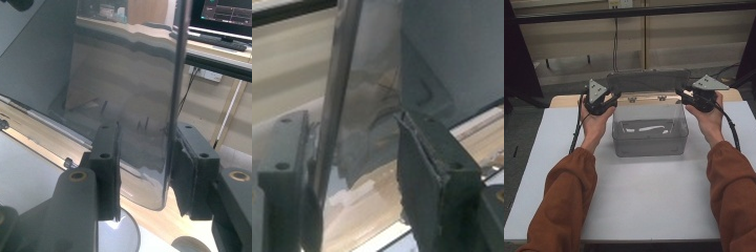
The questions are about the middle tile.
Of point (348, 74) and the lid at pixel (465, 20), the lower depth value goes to point (348, 74).
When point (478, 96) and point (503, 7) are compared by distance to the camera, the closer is point (503, 7).
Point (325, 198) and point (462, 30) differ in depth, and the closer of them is point (325, 198).
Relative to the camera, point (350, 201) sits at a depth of 11.1cm.
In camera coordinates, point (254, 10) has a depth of 86.8cm.
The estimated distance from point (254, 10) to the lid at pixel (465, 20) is 86.0cm.
